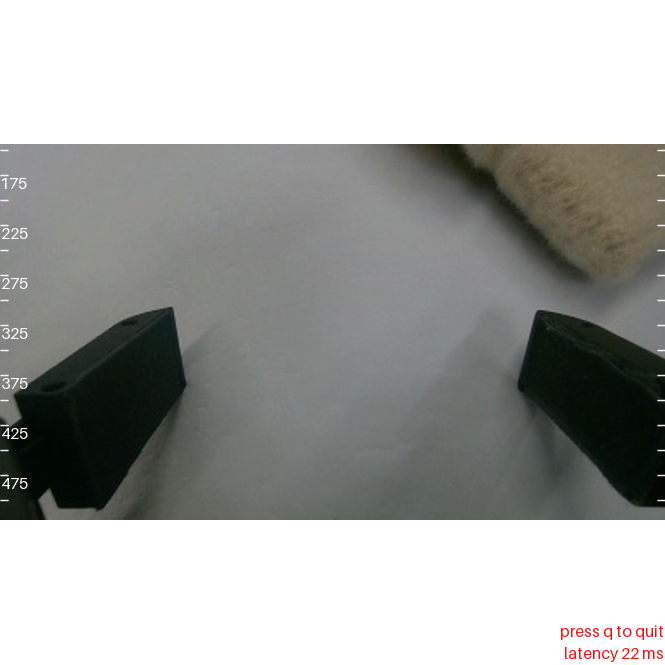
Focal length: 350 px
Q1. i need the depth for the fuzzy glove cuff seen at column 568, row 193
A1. 103 mm

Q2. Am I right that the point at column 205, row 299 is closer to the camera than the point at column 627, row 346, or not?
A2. No

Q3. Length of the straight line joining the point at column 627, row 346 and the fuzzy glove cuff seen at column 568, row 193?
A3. 58 mm

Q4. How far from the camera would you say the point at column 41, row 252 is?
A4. 112 mm

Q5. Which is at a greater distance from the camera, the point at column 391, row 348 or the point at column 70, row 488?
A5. The point at column 391, row 348

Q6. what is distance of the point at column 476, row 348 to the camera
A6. 104 mm

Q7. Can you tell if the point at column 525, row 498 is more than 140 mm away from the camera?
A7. No

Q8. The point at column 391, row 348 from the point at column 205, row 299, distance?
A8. 58 mm

